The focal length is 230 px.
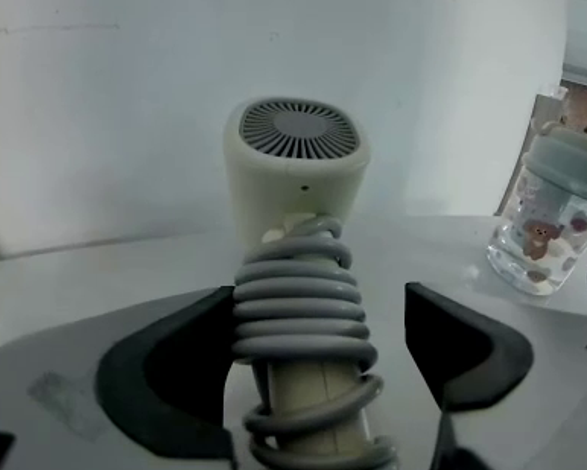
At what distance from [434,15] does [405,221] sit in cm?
28.9

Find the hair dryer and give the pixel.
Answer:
[297,166]

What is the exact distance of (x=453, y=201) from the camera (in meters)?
0.499

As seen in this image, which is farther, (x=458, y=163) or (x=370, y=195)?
(x=458, y=163)

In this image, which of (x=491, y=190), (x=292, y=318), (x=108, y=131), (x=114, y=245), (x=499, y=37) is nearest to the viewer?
(x=292, y=318)

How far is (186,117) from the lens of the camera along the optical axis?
0.162 meters

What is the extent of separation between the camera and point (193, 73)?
0.143m

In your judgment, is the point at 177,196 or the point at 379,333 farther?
the point at 177,196

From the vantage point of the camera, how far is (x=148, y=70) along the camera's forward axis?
0.421 feet

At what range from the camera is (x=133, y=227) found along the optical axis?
19.7 cm

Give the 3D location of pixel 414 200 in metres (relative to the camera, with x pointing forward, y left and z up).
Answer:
(0.392, -0.226, 0.058)

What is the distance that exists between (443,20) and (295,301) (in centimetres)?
39.6

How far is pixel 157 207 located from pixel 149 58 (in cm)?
12.5

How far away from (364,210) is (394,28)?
0.252 m

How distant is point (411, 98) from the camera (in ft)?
0.819

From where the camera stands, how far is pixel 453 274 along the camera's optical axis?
0.600 feet

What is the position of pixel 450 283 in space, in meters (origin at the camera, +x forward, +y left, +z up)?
(0.174, -0.132, -0.048)

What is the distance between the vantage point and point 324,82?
0.191 m
